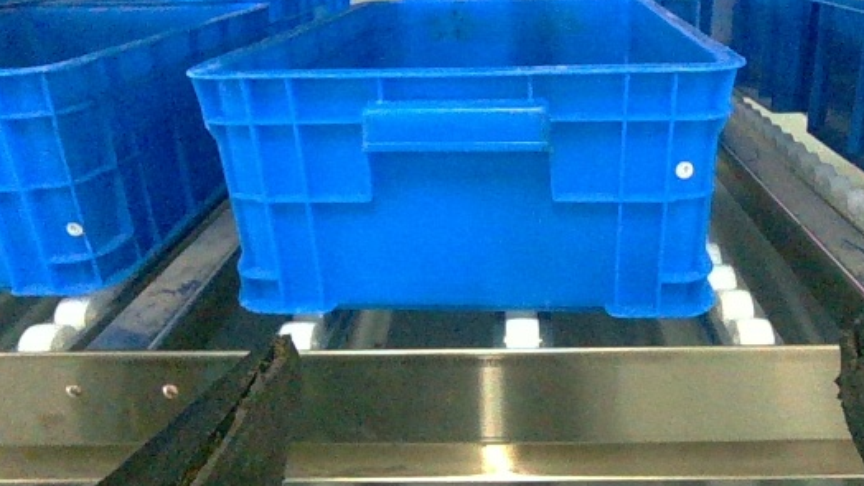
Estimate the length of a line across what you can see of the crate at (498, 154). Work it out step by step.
True span ~ 28.9 cm
Edges: (222, 151), (713, 158)
Apparent span = sqrt((713 - 222)**2 + (158 - 151)**2) = 491 px
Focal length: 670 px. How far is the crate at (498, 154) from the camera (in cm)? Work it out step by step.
Depth = focal length * true span / apparent span = 670 * 28.9 / 491 = 39.4 cm
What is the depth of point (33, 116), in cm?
41.2
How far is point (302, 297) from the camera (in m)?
0.428
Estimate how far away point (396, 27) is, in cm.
76.8
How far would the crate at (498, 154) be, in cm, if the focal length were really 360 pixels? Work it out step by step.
Depth = focal length * true span / apparent span = 360 * 28.9 / 491 = 21.2 cm
